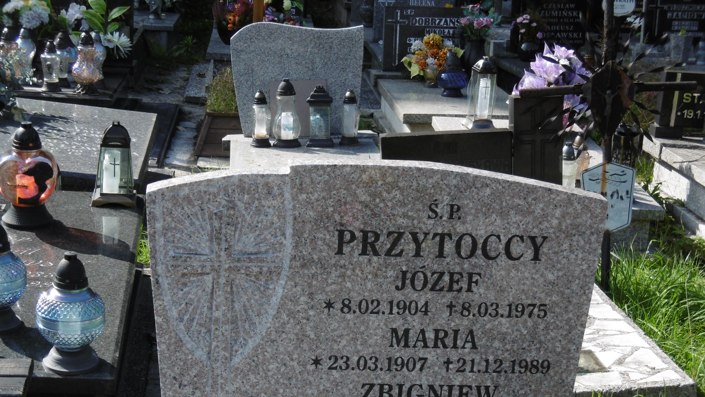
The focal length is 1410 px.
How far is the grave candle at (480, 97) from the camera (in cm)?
655.1
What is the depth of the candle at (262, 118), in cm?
596.3
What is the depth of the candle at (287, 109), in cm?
605.0
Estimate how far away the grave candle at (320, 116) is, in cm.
605.0
